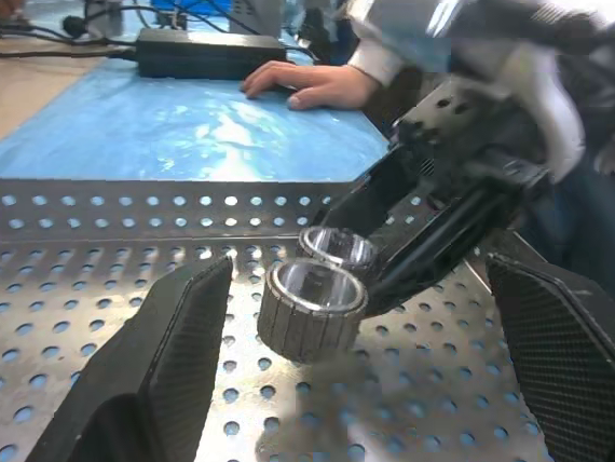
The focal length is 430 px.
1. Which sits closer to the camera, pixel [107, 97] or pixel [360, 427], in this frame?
pixel [360, 427]
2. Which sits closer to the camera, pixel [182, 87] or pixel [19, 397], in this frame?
pixel [19, 397]
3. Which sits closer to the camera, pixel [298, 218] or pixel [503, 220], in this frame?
pixel [503, 220]
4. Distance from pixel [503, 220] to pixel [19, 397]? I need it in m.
0.198
